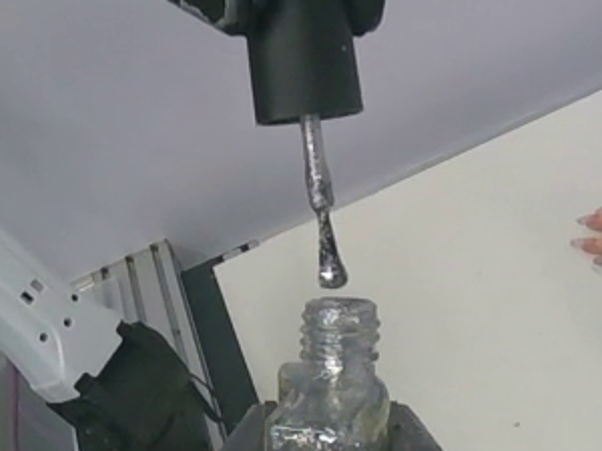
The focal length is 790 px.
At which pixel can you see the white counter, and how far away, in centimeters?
(598, 411), 53.7 centimeters

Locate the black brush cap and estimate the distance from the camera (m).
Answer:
(304, 31), 0.112 m

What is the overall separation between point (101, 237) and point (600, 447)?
0.551m

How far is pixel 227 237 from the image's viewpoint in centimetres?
89.4

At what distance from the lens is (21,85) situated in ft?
2.426

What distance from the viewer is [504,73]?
87.8 centimetres

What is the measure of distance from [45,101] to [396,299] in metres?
0.371

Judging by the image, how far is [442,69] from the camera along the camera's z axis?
855 millimetres

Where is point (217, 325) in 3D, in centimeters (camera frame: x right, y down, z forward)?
(-7.9, 9.6, 74.4)

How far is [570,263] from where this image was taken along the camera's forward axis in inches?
25.85

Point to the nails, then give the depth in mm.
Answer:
[584,243], 667 mm

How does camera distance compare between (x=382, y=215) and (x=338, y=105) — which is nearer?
(x=338, y=105)

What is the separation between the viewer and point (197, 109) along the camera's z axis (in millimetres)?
800

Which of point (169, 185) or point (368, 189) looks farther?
point (368, 189)

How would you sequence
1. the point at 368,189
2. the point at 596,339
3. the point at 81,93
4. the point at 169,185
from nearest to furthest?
the point at 596,339 → the point at 81,93 → the point at 169,185 → the point at 368,189

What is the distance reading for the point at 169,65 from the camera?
768mm

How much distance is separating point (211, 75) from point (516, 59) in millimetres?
335

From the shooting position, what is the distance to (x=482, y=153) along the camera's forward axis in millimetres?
815

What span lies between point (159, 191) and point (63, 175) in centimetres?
9.7

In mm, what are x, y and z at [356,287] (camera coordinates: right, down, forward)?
(51, 58, 720)
